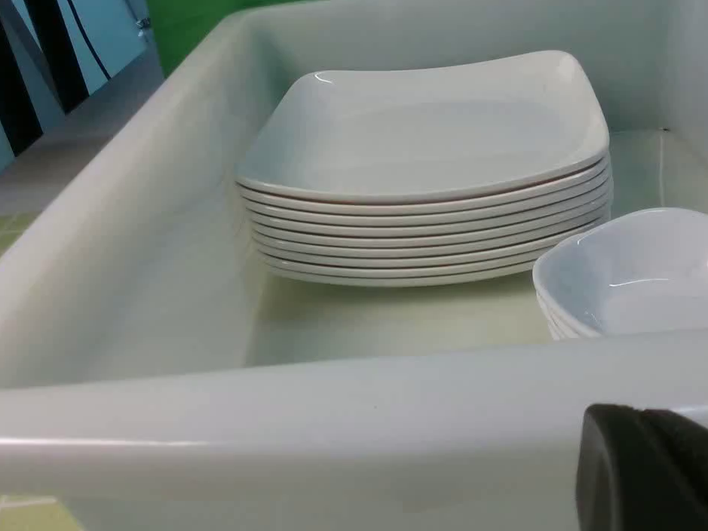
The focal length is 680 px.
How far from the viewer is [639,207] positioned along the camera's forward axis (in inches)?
18.79

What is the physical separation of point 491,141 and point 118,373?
27.8 centimetres

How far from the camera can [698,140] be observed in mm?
526

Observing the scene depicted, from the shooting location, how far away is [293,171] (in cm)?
43.1

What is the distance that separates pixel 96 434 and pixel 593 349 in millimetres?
113

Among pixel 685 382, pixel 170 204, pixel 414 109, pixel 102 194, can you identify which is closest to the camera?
pixel 685 382

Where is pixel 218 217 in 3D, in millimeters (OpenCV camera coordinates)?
(-77, -27, 390)

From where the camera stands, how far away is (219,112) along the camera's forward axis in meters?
0.427

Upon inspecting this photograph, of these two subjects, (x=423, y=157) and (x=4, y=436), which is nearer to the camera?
(x=4, y=436)

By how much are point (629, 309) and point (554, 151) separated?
0.114 meters

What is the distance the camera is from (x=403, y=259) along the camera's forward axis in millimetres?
396

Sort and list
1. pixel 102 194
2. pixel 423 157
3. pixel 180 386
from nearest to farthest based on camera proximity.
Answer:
pixel 180 386, pixel 102 194, pixel 423 157

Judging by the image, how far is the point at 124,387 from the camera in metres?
0.166

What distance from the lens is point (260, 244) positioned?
416 millimetres

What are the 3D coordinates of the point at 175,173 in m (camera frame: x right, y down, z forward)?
(-0.090, -0.047, 0.349)

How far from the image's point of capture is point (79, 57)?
1.070 m

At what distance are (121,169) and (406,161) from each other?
0.184 metres

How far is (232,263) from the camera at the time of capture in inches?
15.82

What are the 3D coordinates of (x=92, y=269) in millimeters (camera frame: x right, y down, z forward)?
(-98, 2, 260)

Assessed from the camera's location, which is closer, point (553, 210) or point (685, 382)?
point (685, 382)

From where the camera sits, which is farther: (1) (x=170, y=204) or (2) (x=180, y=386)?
(1) (x=170, y=204)

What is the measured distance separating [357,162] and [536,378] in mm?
311

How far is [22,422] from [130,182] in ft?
0.537
